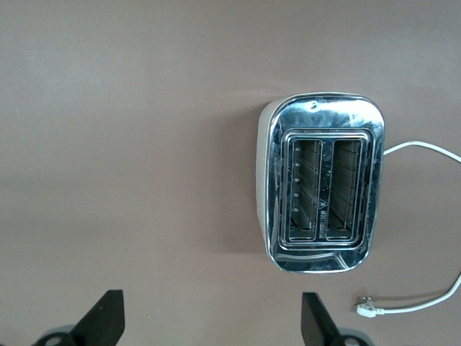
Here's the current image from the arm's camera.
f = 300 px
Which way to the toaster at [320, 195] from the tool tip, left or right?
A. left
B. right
B.
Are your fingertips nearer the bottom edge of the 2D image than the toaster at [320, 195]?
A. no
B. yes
B.
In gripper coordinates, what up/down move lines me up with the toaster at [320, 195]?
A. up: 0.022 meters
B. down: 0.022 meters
A.
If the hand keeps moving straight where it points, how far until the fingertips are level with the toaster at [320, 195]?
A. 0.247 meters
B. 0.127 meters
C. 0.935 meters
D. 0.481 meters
A.
